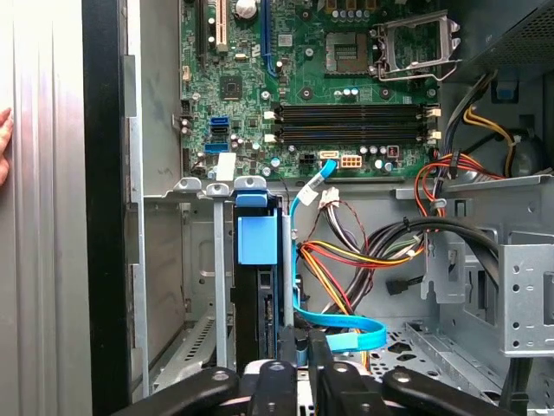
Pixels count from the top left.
The camera's distance to point (x=488, y=361) comes out to 25.3 cm.
The camera's distance to point (x=4, y=198) comes out to 34.9 cm.
The camera's distance to point (x=16, y=104) comes out to 34.7 cm.
The camera's distance to point (x=263, y=348) comes out to 19.2 cm.
The camera's distance to point (x=344, y=318) comes out to 22.8 cm.
The camera's distance to point (x=187, y=250) comes out to 34.2 cm.
Measured from the camera, point (x=467, y=73) is 30.9 cm away.
The direct distance between point (x=16, y=104) and point (x=187, y=250) works out to 23.2 cm.
